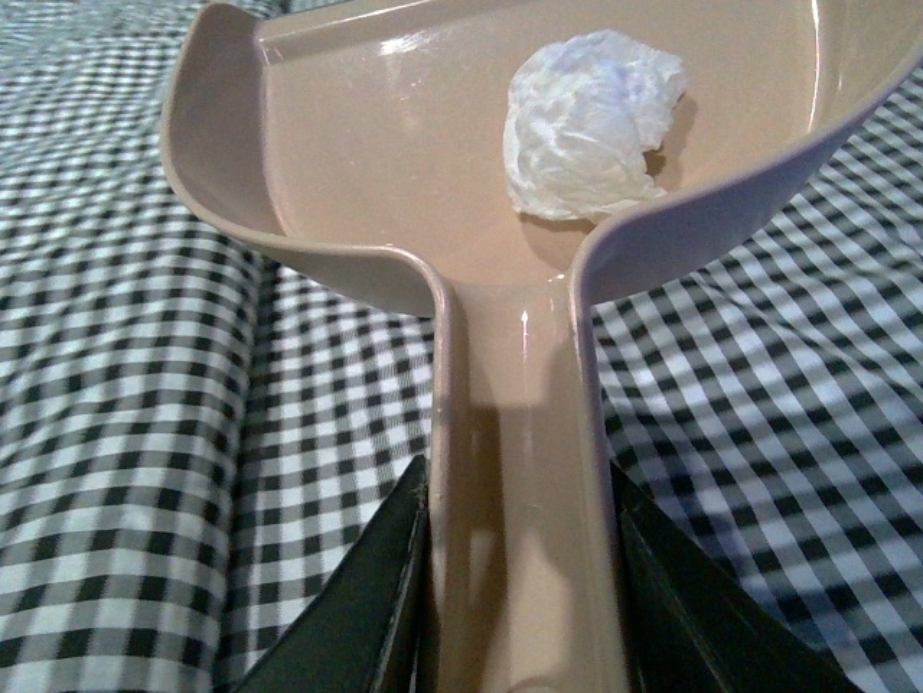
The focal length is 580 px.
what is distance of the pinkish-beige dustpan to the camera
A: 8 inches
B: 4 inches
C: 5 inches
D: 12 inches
A
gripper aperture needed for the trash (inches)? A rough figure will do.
2 inches
